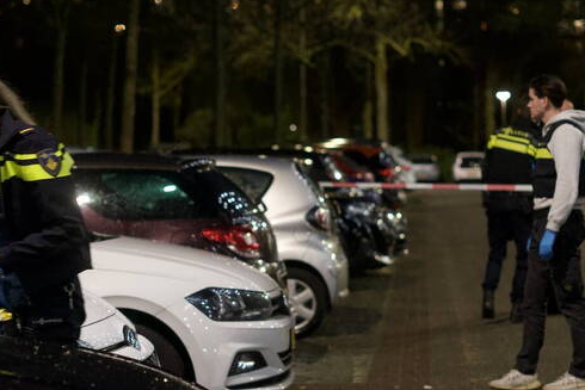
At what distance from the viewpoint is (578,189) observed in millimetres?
9008

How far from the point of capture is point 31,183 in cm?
539

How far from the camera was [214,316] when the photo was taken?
8.16 m

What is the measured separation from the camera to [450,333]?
12.6m

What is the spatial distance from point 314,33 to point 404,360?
40067 millimetres

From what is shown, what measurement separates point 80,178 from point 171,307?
2.60 meters

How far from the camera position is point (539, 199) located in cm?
957

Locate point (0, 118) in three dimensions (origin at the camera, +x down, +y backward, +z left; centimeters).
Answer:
(-29, -552, 112)

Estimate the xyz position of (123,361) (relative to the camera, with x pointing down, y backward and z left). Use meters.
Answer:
(0.52, -4.44, 0.52)

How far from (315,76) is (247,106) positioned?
133 inches

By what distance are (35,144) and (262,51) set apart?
47.2 meters

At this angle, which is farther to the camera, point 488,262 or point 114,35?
point 114,35

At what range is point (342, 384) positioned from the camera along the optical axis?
10.1 meters

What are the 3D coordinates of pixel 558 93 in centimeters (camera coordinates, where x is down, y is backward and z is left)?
(-66, -951, -173)

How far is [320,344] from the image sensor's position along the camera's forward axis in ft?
39.9

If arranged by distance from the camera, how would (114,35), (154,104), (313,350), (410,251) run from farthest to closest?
(154,104), (114,35), (410,251), (313,350)

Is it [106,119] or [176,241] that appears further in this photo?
[106,119]

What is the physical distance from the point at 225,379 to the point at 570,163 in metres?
2.54

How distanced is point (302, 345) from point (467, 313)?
261 cm

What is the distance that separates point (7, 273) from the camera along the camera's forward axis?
17.8 ft

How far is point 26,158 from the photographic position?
5406mm

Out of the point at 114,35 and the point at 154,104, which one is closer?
the point at 114,35

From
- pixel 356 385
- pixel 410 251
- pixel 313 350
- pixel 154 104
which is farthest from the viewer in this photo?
pixel 154 104
